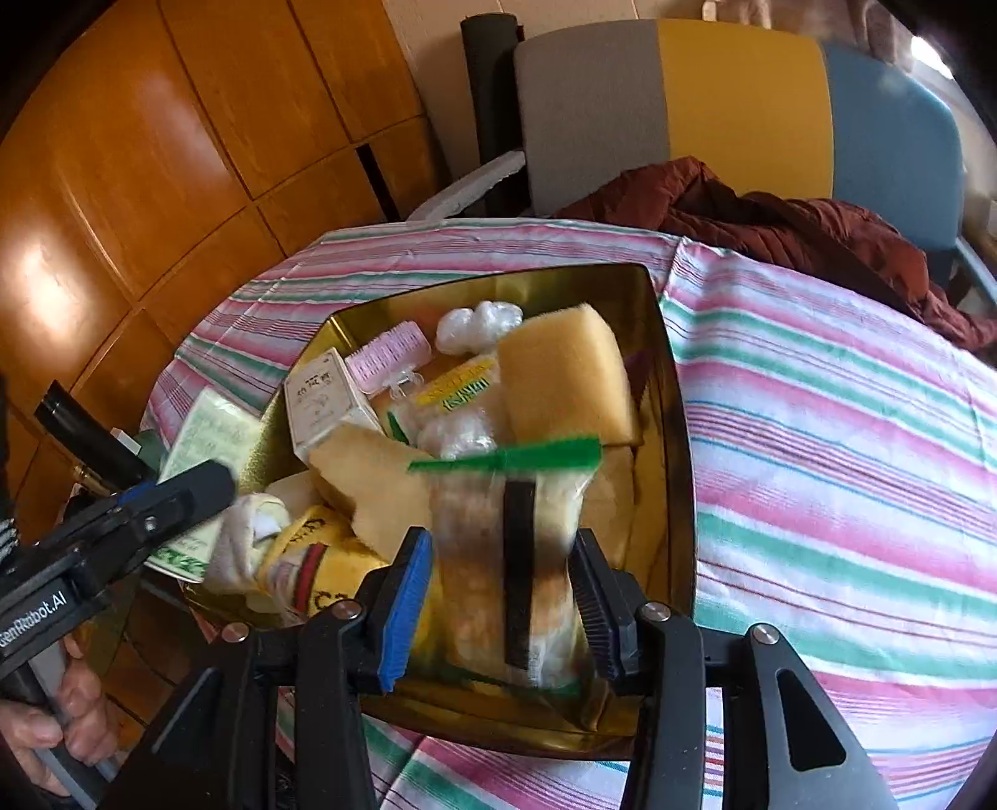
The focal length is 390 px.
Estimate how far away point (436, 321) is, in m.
0.305
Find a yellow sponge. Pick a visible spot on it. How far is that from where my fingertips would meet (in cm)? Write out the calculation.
Where the fingertips would meet: pixel (499, 543), depth ≈ 12.9 cm
Yellow sponge: pixel (566, 386), depth ≈ 17.1 cm
Ahead = object depth - fingertip depth = 17.1 - 12.9 = 4.2 cm
Right of the fingertips ≈ 3.0 cm
Down from the fingertips ≈ -5.9 cm
Distance = √(ahead² + right² + down²) = √(4.2² + 3.0² + (-5.9)²) = 7.8 cm
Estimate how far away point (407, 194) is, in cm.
109.0
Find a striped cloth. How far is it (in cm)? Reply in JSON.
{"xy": [808, 493], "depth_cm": 16.3}
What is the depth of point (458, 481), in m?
0.114
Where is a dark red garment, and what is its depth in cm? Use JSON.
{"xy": [659, 189], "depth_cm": 40.0}
